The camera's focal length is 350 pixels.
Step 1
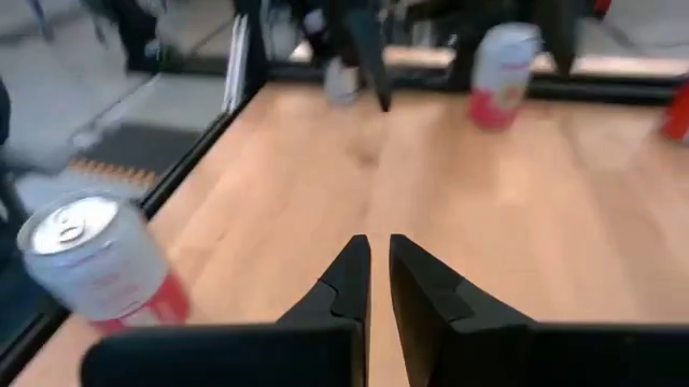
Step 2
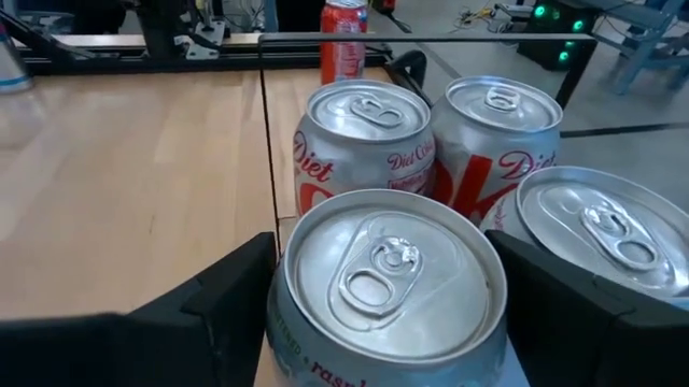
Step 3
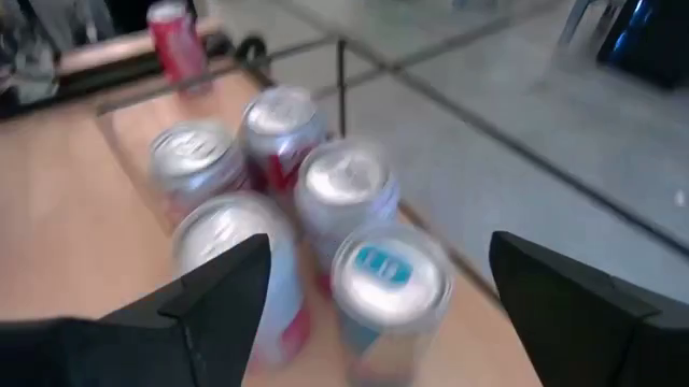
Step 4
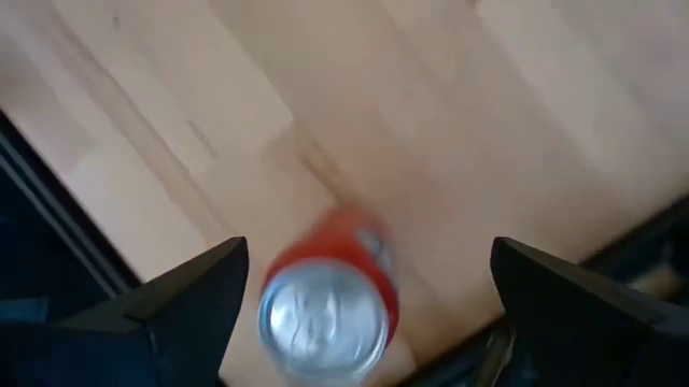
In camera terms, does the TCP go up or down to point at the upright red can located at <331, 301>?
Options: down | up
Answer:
down
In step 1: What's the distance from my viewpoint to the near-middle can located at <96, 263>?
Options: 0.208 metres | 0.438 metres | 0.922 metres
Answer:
0.208 metres
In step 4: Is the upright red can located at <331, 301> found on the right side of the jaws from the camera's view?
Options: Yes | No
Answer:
No
